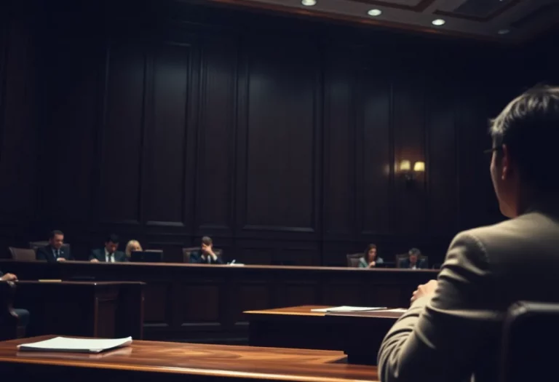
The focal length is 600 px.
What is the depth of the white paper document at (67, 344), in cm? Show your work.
Opposite edges: (18, 345), (130, 344)
Actual size ≈ 28.6 cm
Size in the image = √((130 − 18)² + (345 − 344)²) = 112 px
Depth = focal length × actual size ÷ size in the image = 600 × 28.6 ÷ 112 = 153.2 cm
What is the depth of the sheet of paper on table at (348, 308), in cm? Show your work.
Opposite edges: (310, 310), (385, 307)
Actual size ≈ 24.3 cm
Size in the image = √((385 − 310)² + (310 − 307)²) = 75 px
Depth = focal length × actual size ÷ size in the image = 600 × 24.3 ÷ 75 = 194.4 cm
